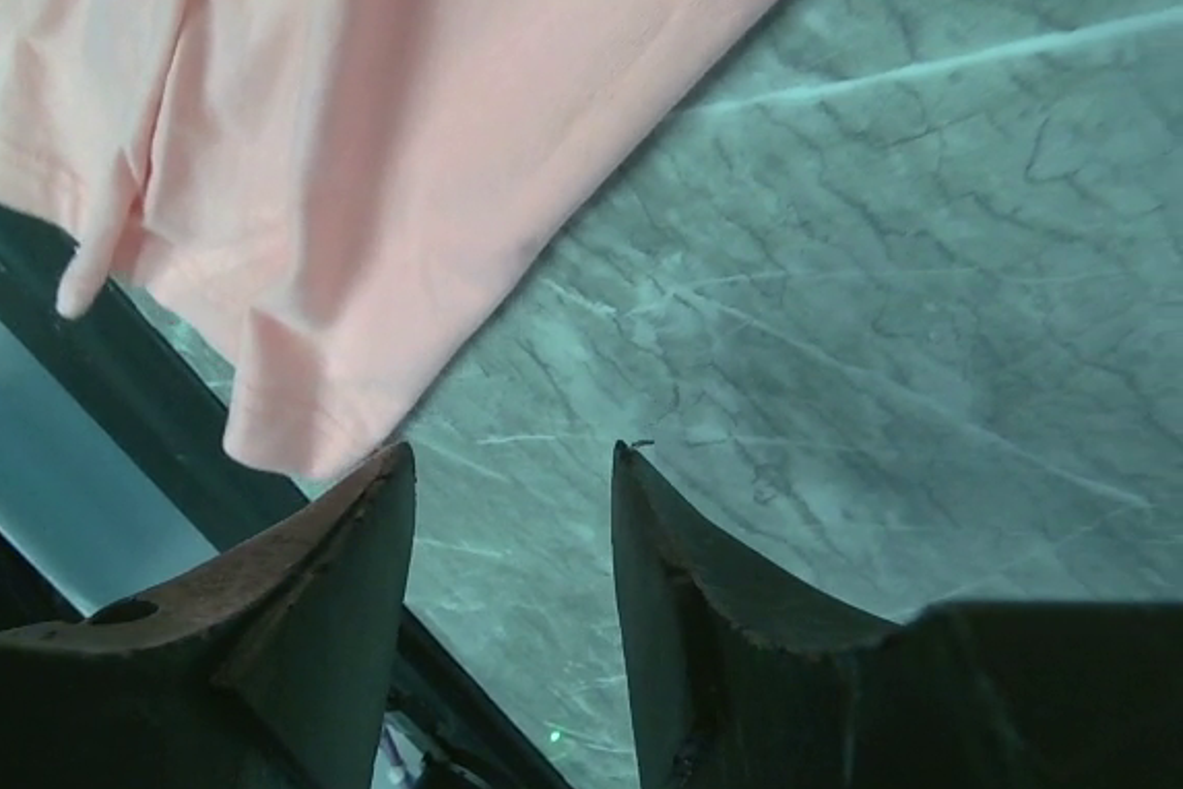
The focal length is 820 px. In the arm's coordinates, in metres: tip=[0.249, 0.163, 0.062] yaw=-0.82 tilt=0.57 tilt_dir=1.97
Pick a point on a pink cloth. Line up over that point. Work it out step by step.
Pink cloth: at (312, 106)
Going straight down, the gripper lands at: (634, 325)
Offset right in the picture ≈ -0.083 m
Offset up in the picture ≈ 0.035 m
Picture right, in the arm's axes = (cos(yaw), sin(yaw)) = (cos(-0.82), sin(-0.82)) = (0.682, -0.731)
Picture up, in the arm's axes = (-sin(yaw), cos(yaw)) = (0.731, 0.682)
Move = offset right * picture right + offset up * picture up = -0.083 * (0.682, -0.731) + 0.035 * (0.731, 0.682) = (-0.031, 0.085) m
Target = tip + move = (0.249, 0.163) + (-0.031, 0.085) = (0.218, 0.248) m
Distance to move = sqrt((-0.031)^2 + 0.085^2) = 0.090 m
Lined up before the move (within 0.02 m)? 0.090 >= 0.02, so no
